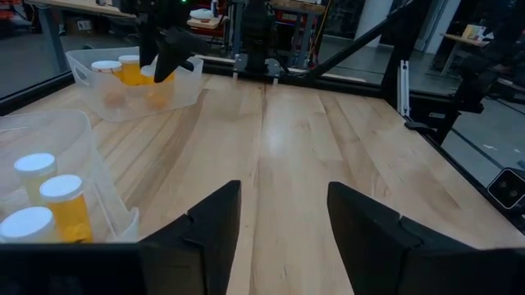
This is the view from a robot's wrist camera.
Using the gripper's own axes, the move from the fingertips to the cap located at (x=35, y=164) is 20.0 cm to the left, 3.0 cm down and 10.3 cm forward.
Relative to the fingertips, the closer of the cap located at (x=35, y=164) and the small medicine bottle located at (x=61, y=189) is the small medicine bottle.
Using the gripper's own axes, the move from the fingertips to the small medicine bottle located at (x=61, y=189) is 16.8 cm to the left, 4.3 cm down and 8.4 cm forward.
